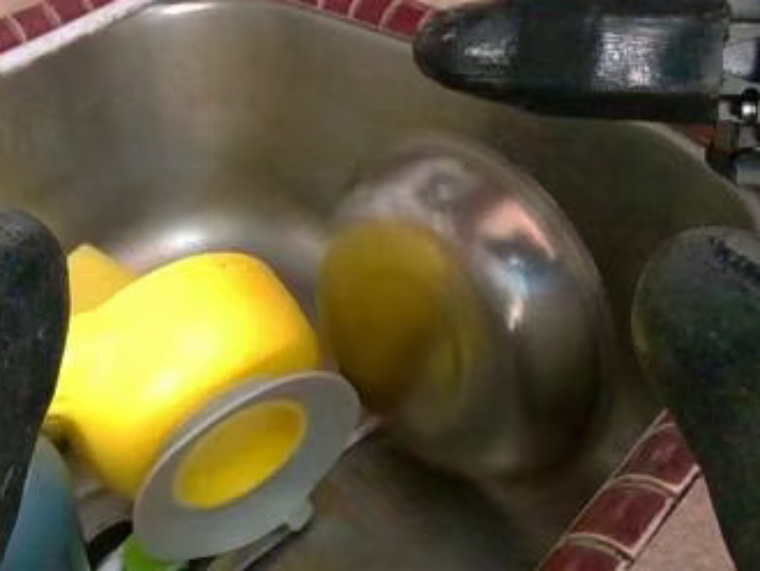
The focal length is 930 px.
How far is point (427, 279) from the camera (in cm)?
32.2
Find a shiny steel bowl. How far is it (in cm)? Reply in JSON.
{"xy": [466, 307], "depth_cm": 31.2}
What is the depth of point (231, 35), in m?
0.460
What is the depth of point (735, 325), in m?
0.085
